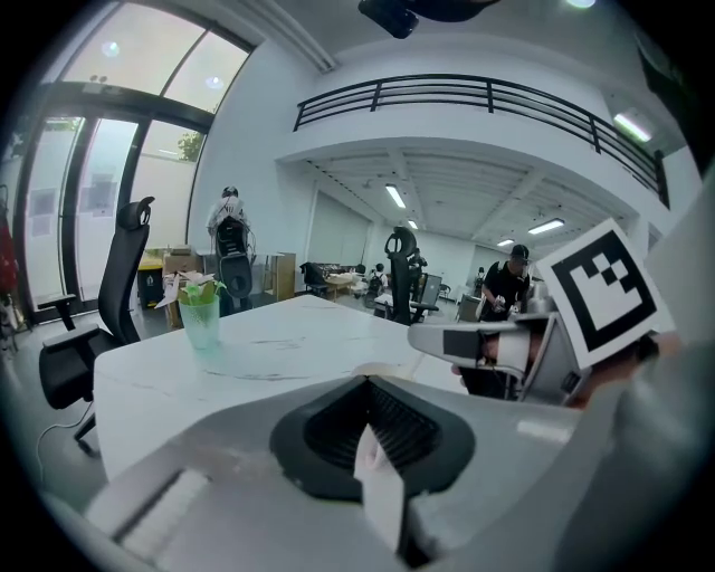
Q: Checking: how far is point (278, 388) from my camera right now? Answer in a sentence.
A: The camera sees point (278, 388) at a depth of 0.239 metres.
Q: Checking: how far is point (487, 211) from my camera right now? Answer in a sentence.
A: The camera sees point (487, 211) at a depth of 3.109 metres.
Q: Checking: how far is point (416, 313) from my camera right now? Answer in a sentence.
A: The camera sees point (416, 313) at a depth of 1.374 metres.
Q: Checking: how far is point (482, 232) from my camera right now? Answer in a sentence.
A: The camera sees point (482, 232) at a depth of 4.212 metres.
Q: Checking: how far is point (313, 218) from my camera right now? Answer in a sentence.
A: The camera sees point (313, 218) at a depth of 3.468 metres.
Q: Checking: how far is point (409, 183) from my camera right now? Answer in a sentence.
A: The camera sees point (409, 183) at a depth of 2.929 metres.
